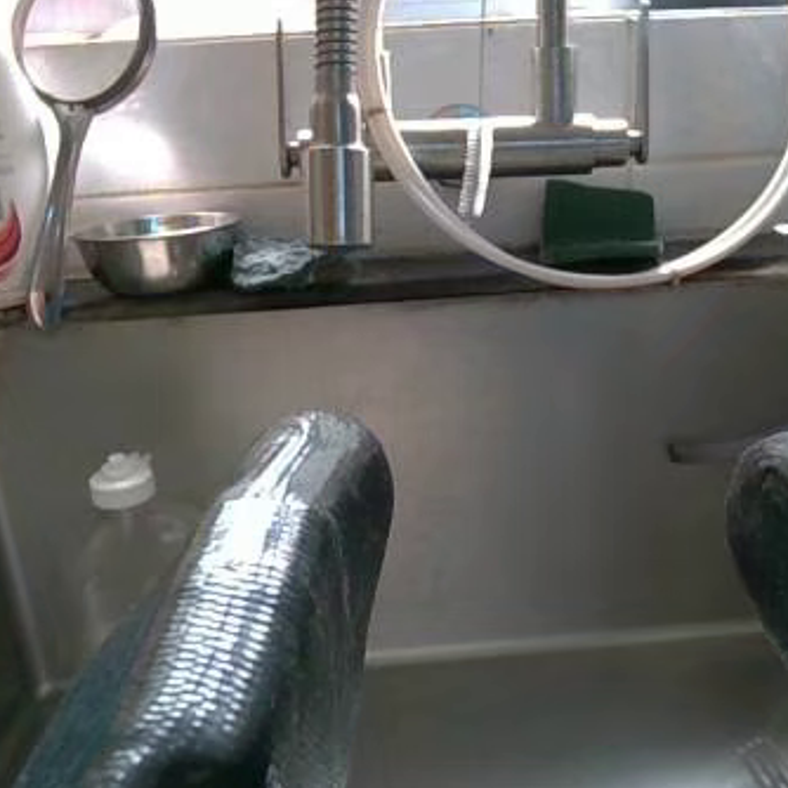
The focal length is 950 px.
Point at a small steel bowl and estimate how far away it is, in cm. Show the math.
Pixel: (163, 253)
Edge pixels: (85, 260), (231, 249)
Size in the image = √((231 − 85)² + (260 − 249)²) = 146 px
Physical size ≈ 7.2 cm
Distance from the camera = focal length × physical size / size in the image = 950 × 7.2 / 146 = 46.8 cm
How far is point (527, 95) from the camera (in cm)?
49.6
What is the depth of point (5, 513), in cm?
50.0
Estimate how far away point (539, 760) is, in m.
0.48
